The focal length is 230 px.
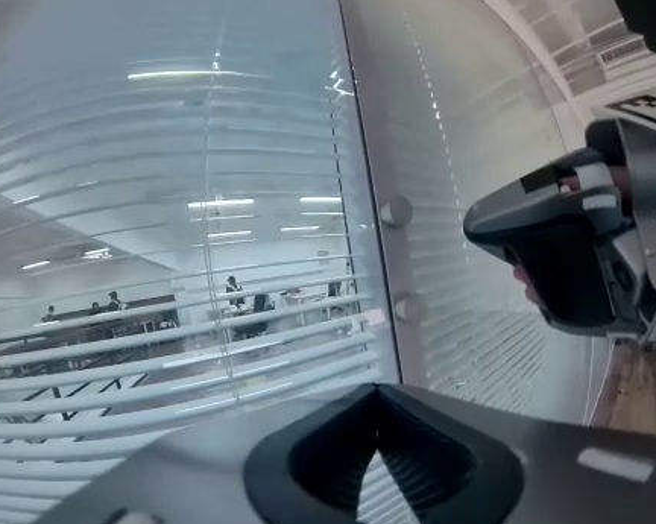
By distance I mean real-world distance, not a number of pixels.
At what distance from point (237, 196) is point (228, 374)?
140mm

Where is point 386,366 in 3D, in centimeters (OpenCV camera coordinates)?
(5.7, 10.7, 21.3)

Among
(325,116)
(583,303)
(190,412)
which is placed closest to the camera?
(583,303)

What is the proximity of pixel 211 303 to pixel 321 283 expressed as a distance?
0.090 meters

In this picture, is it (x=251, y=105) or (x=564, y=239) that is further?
(x=251, y=105)

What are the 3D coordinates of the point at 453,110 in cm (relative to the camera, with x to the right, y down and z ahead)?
(19.0, -25.2, 29.9)

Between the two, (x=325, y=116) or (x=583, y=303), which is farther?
(x=325, y=116)

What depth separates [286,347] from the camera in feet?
0.607

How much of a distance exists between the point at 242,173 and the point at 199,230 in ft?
0.187

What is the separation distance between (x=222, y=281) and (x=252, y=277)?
2.3 cm

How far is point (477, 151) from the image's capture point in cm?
30.7

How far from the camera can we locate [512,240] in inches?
4.59

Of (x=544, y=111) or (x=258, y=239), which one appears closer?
(x=258, y=239)

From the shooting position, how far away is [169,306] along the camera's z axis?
6.23 inches

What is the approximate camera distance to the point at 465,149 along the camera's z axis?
29.7cm

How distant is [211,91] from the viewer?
0.182m

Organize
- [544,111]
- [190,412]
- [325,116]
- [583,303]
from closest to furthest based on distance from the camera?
1. [583,303]
2. [190,412]
3. [325,116]
4. [544,111]

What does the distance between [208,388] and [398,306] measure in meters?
0.187

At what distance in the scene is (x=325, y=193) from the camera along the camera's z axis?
8.38 inches

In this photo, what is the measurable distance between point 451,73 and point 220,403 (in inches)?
21.97

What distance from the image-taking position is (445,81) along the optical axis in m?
0.302

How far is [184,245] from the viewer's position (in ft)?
0.546

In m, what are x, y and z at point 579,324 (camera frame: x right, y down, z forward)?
(0.152, 0.037, 0.085)
